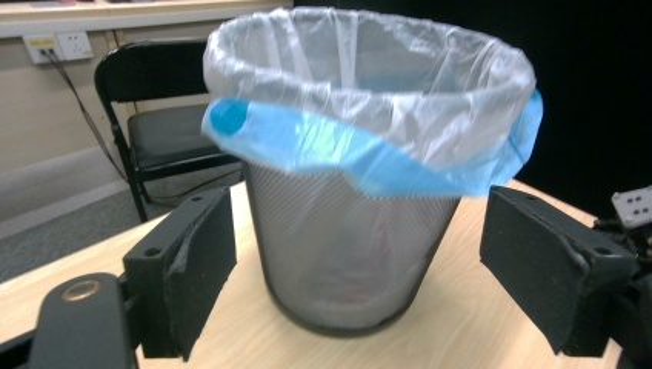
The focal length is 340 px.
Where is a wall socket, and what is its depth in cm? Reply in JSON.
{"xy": [68, 43], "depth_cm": 113.5}
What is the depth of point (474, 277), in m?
0.42
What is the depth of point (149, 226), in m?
0.45
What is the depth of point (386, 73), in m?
0.37
